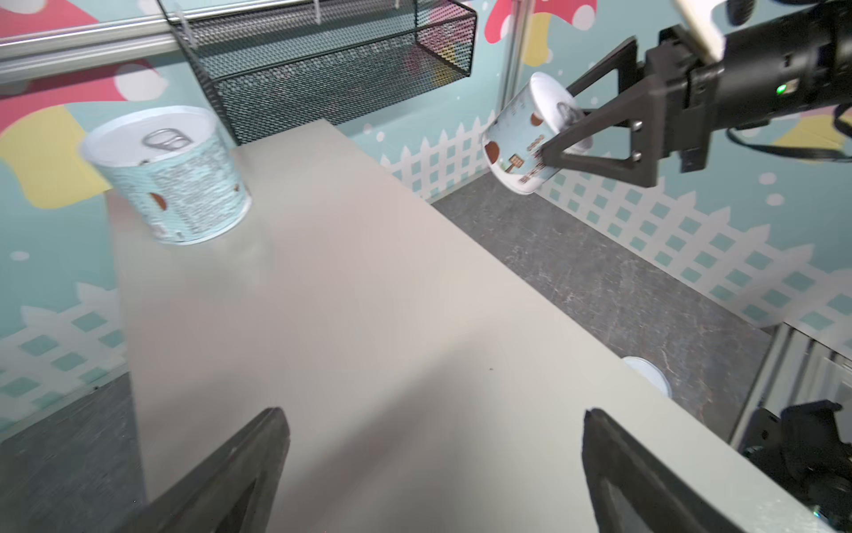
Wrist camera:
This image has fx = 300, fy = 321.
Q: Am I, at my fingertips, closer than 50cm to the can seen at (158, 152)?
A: Yes.
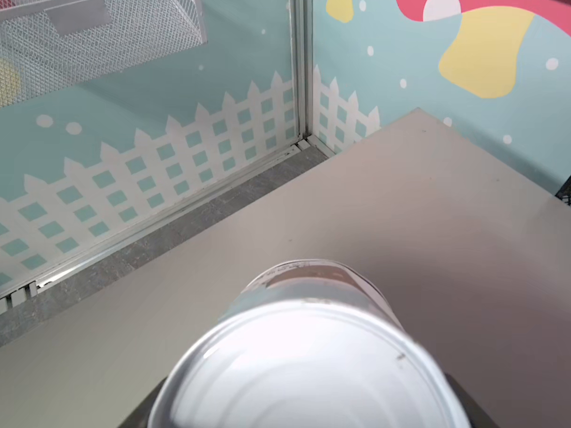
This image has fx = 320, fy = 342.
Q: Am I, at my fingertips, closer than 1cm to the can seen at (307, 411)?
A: No.
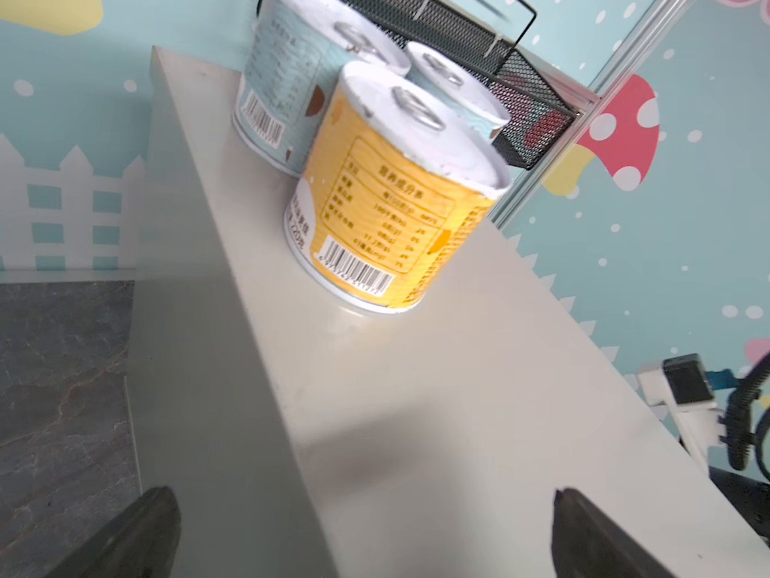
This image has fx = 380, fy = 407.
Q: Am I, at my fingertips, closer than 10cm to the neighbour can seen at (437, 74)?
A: No.
